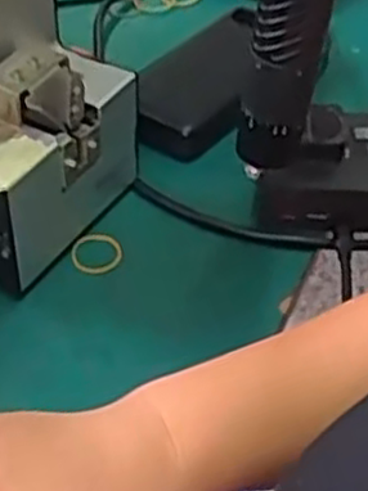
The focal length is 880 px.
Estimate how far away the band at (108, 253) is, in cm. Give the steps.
Endpoints: (69, 255), (124, 255)
Physical size ≈ 3.2 cm
Size in pixels = 124 − 69 = 55 px
Depth = focal length × physical size ÷ size in pixels = 880 × 3.2 ÷ 55 = 51.2 cm
